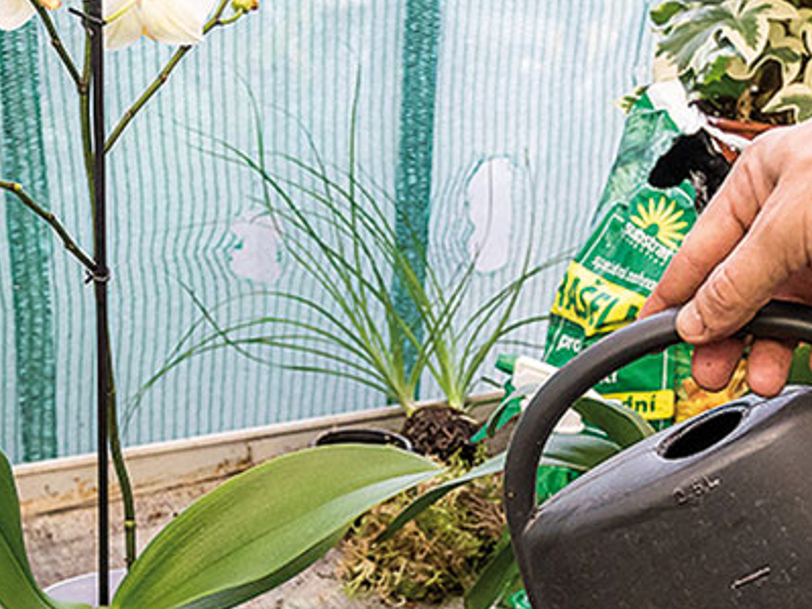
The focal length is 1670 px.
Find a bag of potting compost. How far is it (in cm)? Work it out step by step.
Location: (640, 259)
Edges: (619, 402), (656, 104)
Apparent span = sqrt((656 - 619)^2 + (402 - 104)^2) = 300 px
True span ≈ 22.9 cm
Distance = focal length * true span / apparent span = 1670 * 22.9 / 300 = 127.5 cm
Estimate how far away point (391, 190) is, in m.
1.715
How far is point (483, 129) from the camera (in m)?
1.724
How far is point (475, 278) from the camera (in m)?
1.784
